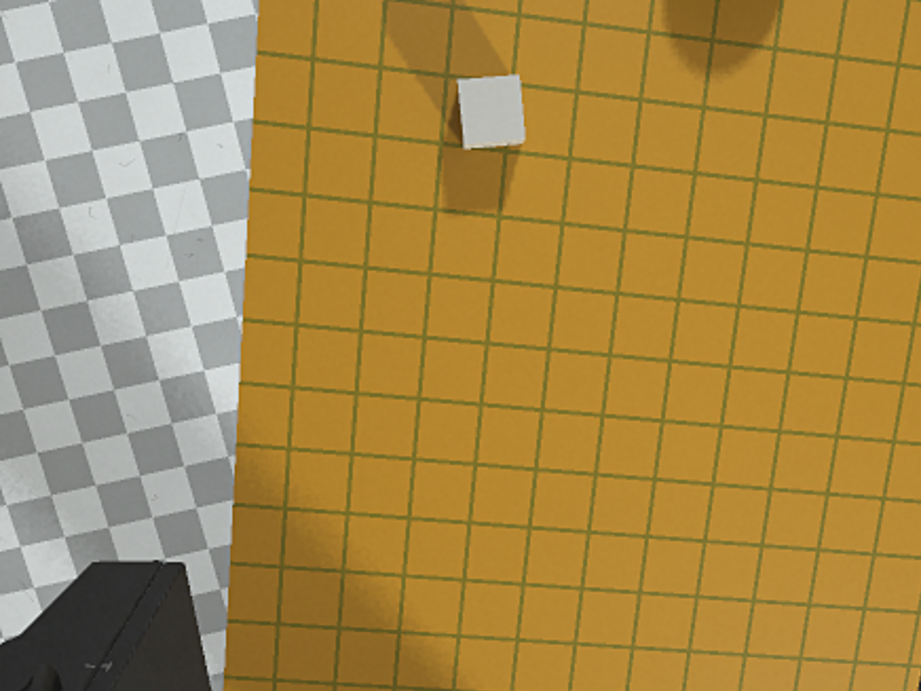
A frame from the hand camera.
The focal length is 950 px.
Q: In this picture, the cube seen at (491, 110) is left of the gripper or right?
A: Left
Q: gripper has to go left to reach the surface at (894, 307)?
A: No
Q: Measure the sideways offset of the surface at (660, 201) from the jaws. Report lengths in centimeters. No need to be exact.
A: Right by 4 cm
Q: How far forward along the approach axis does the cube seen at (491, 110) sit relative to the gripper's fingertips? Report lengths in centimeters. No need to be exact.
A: 23 cm
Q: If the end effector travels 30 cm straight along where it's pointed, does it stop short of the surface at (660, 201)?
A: No
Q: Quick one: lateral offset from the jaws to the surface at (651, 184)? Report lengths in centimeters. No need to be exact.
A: Right by 4 cm
